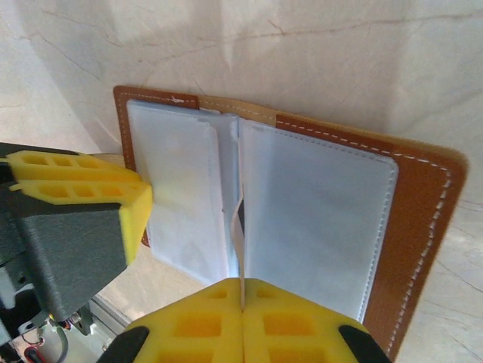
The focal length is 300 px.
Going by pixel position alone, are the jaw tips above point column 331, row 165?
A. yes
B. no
B
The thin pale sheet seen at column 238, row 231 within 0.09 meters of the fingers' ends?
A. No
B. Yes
B
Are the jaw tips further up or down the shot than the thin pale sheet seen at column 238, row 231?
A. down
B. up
A
